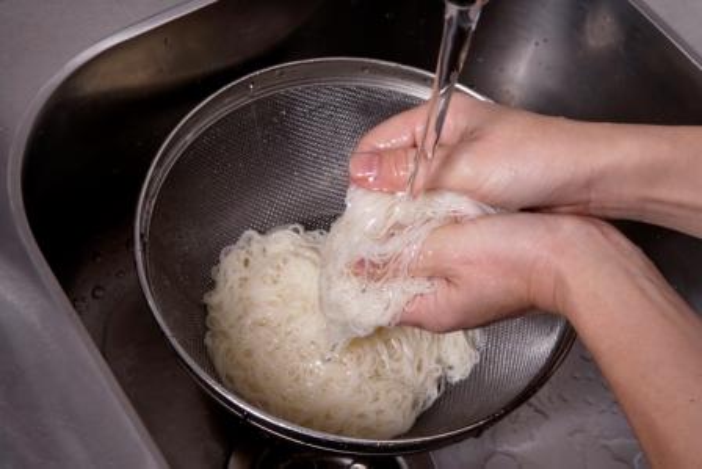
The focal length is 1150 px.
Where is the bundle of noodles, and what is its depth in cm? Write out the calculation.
Pixel: (300, 334)
Endpoints: (209, 325), (472, 334)
Size in the image = √((472 − 209)² + (334 − 325)²) = 263 px
True size ≈ 15.2 cm
Depth = focal length × true size ÷ size in the image = 1150 × 15.2 ÷ 263 = 66.5 cm
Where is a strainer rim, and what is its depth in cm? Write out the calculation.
Pixel: (212, 383)
Endpoints: (193, 110), (419, 449)
Size in the image = √((419 − 193)² + (449 − 110)²) = 407 px
True size ≈ 20.4 cm
Depth = focal length × true size ÷ size in the image = 1150 × 20.4 ÷ 407 = 57.6 cm
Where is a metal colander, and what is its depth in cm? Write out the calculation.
Pixel: (303, 184)
Endpoints: (187, 118), (494, 419)
Size in the image = √((494 − 187)² + (419 − 118)²) = 430 px
True size ≈ 25.8 cm
Depth = focal length × true size ÷ size in the image = 1150 × 25.8 ÷ 430 = 69.0 cm
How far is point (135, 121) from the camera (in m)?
0.699
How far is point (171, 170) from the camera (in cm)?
65.7
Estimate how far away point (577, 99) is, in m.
0.779
